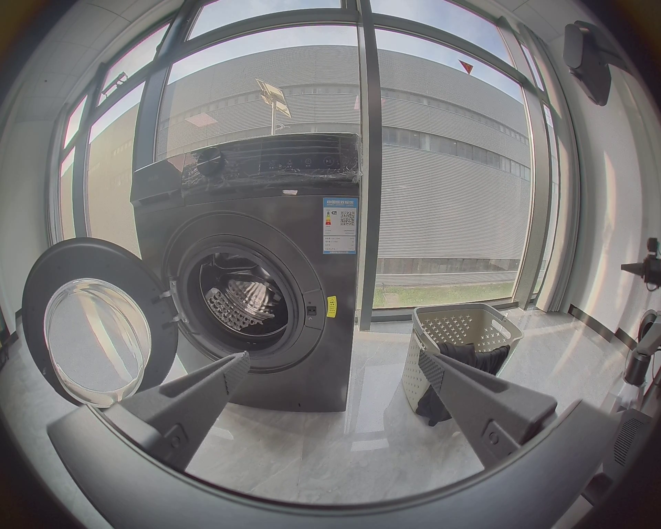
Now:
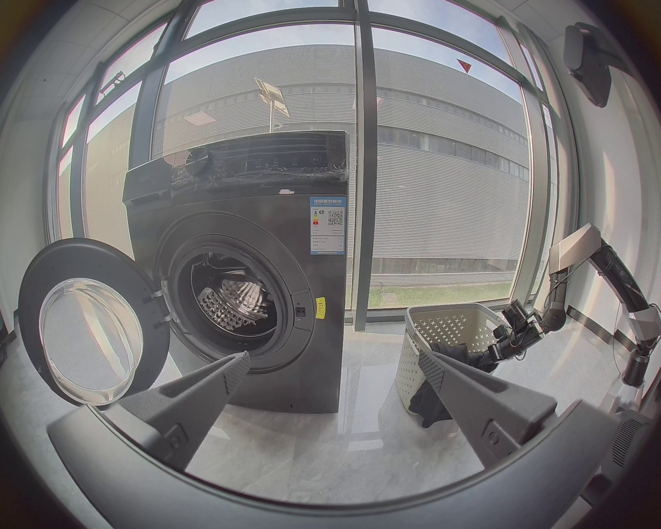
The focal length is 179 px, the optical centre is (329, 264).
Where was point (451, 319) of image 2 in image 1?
[457, 319]
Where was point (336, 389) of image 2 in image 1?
[344, 387]
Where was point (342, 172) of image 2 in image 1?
[354, 174]
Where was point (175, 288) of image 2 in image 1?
[184, 288]
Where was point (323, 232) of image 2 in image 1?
[335, 232]
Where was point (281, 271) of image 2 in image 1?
[293, 270]
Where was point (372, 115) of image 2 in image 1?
[377, 116]
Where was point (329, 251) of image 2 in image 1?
[341, 251]
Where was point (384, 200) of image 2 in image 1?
[385, 200]
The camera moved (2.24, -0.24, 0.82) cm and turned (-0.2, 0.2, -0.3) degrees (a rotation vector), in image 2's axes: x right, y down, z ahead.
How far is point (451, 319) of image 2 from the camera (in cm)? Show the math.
Same point in image 1: (457, 319)
Lens distortion: too large to triangulate
Estimated depth ≈ 62.6 cm
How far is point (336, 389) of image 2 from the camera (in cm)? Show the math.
Same point in image 1: (344, 387)
Lens distortion: too large to triangulate
Estimated depth ≈ 48.3 cm
